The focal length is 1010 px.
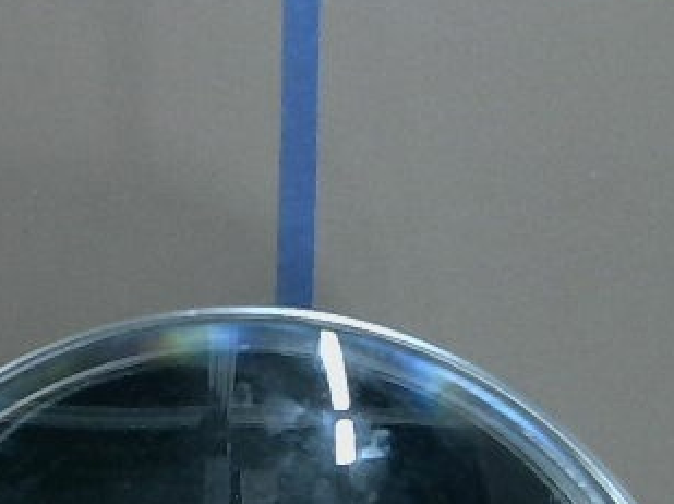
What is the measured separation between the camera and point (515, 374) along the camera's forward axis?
11.13 inches

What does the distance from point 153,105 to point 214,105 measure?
0.02 metres

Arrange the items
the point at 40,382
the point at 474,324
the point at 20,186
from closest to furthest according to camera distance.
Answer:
1. the point at 40,382
2. the point at 20,186
3. the point at 474,324

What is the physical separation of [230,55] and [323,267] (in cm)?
6.2

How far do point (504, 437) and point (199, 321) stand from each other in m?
0.07

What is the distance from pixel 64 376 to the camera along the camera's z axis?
19.8 centimetres

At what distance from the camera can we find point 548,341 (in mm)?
285

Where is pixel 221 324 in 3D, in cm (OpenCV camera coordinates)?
(-2.3, 1.5, 20.3)

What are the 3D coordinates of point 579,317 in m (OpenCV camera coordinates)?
(0.065, 0.018, 0.287)

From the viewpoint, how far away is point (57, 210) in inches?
10.21

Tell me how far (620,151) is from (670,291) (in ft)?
0.13

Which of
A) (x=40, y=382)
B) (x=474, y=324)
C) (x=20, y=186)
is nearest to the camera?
(x=40, y=382)

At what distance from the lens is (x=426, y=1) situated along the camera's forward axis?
0.929 ft

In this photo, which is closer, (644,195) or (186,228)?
(186,228)

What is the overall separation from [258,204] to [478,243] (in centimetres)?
6.1

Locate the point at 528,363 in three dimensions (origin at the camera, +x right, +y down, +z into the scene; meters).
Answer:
(0.051, 0.030, 0.283)

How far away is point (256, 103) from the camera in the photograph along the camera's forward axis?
0.27 metres

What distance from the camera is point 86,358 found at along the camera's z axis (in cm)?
19.8

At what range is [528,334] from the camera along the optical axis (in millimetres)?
284

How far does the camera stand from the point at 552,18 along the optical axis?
0.29m

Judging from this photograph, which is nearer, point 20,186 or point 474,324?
point 20,186

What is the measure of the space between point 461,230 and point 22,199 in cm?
11.8

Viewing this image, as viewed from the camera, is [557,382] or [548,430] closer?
[548,430]
